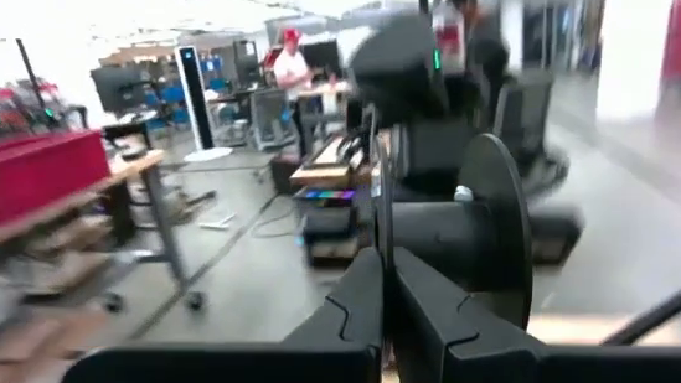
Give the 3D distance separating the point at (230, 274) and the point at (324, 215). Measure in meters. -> Estimated: 2.83 m.
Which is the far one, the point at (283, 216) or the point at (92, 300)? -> Farther: the point at (283, 216)
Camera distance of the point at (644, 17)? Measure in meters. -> I'd say 4.45 m.
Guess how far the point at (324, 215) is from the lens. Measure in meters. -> Roughly 0.26 m from the viewpoint.
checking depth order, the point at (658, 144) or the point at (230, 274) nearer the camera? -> The point at (230, 274).
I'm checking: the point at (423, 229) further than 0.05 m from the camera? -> Yes
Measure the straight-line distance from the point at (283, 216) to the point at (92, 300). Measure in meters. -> roughly 2.04 m
